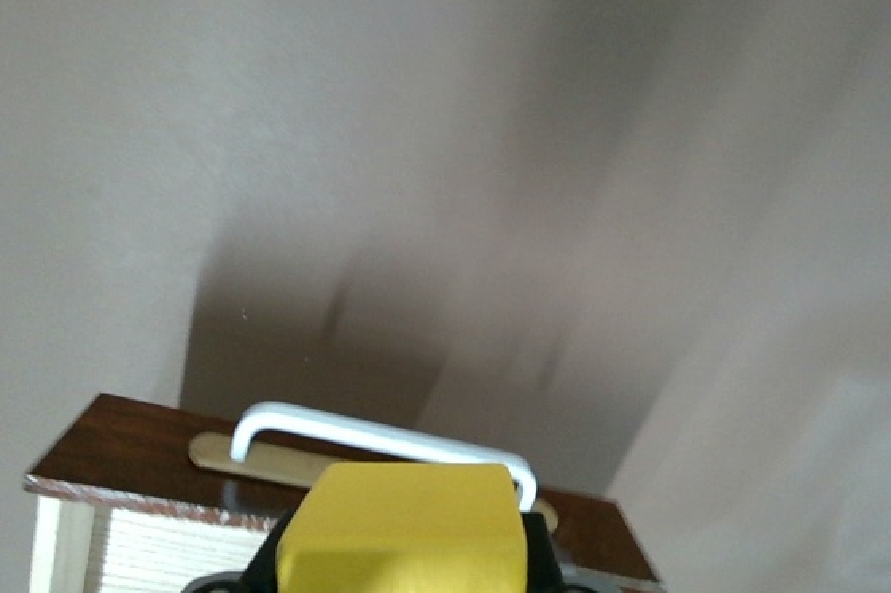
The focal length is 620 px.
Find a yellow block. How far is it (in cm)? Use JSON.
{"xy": [401, 557], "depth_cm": 12.0}
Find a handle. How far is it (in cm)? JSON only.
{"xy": [268, 415], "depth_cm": 30.1}
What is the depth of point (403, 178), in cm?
40.0
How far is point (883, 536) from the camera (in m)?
0.582
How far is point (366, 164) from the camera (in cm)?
39.4
